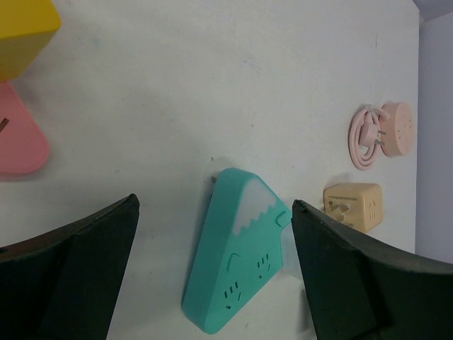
**If every pixel's x is replaced by image width minus x, does the yellow block at (30, 23) then sit to the right or left of the beige cube plug at (354, 205)?**
right

**Would it be a mistake to say the pink rounded socket at (24, 144) is farther from the camera than the beige cube plug at (354, 205)?**
yes

**Suppose I flip the picture like a mirror. Where does the pink rounded socket at (24, 144) land relative to the beige cube plug at (354, 205): left or right?**
right

**Sliding the pink rounded socket at (24, 144) straight sideways out of the frame, which way is the shorter trip, right or left?**
left

**Suppose the yellow block at (30, 23) gets bumped rightward in the photo. Does that move it toward the centre?**
yes

**Suppose a cable pulls the yellow block at (30, 23) and the pink rounded socket at (24, 144) toward the lens at the same speed. Does the pink rounded socket at (24, 144) arrive first?**
no

